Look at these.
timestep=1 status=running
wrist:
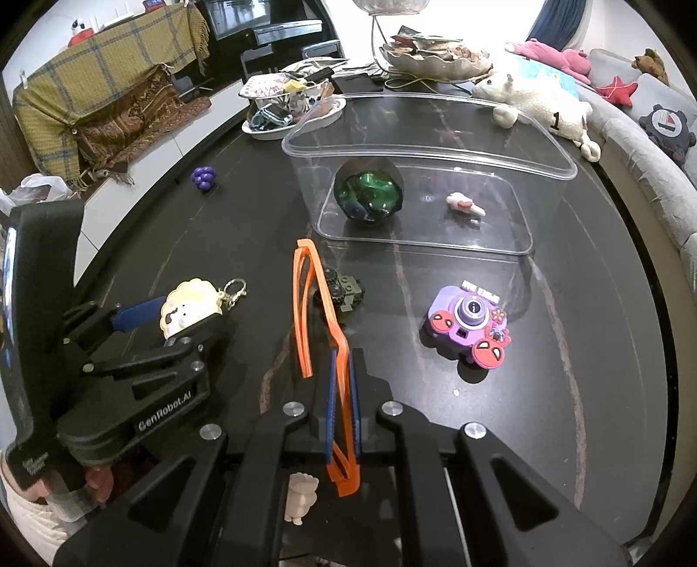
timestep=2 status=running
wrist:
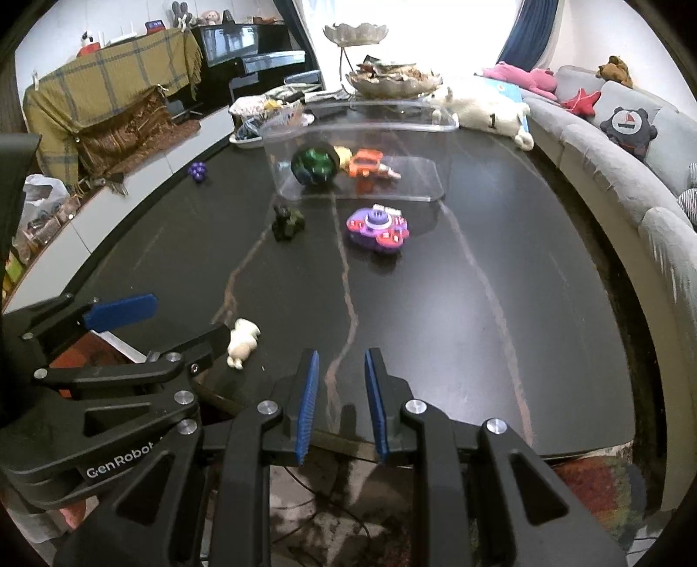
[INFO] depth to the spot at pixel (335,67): 209.6 cm
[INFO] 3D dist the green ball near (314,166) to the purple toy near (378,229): 12.7 cm
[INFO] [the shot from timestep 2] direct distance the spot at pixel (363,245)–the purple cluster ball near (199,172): 37.7 cm
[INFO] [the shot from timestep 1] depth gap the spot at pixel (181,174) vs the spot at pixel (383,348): 98.3 cm
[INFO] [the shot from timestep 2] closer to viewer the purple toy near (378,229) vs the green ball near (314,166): the purple toy
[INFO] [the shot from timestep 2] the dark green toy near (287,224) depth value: 25.7 cm
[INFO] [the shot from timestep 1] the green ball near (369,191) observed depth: 20.4 cm
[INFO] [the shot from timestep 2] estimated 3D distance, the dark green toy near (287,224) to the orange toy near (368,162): 11.5 cm
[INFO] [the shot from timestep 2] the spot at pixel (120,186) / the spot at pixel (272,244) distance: 121.4 cm
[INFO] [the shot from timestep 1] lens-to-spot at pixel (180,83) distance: 112.4 cm
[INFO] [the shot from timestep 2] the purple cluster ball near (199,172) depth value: 41.9 cm
